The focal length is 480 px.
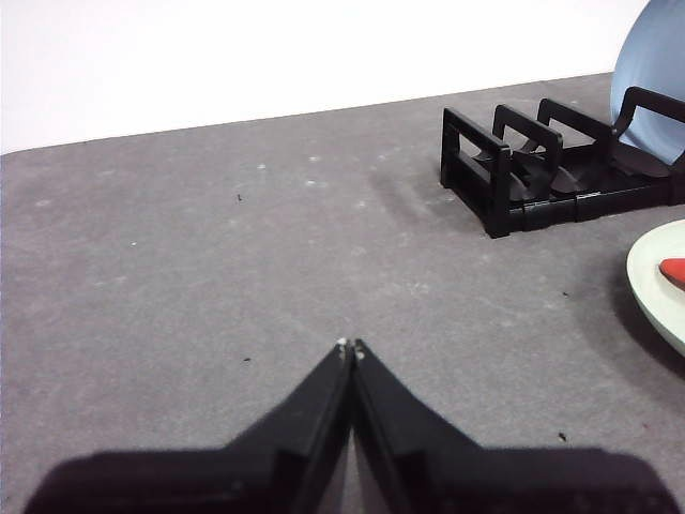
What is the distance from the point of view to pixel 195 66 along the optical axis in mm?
679

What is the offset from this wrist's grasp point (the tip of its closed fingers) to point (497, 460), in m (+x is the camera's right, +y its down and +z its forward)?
(0.017, -0.004, -0.078)

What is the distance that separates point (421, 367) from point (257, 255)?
0.178 m

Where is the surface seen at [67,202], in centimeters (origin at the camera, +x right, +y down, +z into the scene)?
(-29.6, -5.7, 51.2)

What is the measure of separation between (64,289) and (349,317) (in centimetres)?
22.5

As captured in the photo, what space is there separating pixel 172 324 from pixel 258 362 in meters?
0.076

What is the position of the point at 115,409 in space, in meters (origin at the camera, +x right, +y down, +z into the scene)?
(-0.132, 0.085, 0.275)

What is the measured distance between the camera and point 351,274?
1.222ft

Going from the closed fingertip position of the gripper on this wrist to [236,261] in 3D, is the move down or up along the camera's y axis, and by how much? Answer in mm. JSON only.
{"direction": "up", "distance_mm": 24}

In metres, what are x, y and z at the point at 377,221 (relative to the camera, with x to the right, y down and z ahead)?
(0.024, -0.033, 0.442)

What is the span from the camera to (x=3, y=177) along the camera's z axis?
1.932 feet

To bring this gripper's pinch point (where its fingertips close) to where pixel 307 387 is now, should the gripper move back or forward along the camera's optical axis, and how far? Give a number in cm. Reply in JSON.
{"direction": "back", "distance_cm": 3.2}

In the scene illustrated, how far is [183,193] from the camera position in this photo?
515 millimetres

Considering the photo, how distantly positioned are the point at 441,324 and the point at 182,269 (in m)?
0.211

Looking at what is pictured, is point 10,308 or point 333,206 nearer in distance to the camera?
point 10,308

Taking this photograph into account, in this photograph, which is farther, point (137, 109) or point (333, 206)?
point (137, 109)

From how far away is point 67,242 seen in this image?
440 mm

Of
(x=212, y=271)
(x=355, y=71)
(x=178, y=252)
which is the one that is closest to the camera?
(x=212, y=271)

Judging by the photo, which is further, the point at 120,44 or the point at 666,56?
the point at 120,44

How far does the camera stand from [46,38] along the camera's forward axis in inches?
24.38

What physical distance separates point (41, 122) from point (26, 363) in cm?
48.4

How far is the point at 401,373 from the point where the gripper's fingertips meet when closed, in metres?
0.161

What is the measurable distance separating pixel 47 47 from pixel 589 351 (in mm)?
707

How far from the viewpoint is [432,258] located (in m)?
0.385

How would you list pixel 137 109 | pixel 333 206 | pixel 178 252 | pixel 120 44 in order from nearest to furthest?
pixel 178 252
pixel 333 206
pixel 120 44
pixel 137 109

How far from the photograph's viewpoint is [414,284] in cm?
35.7

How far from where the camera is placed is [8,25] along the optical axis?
601 millimetres
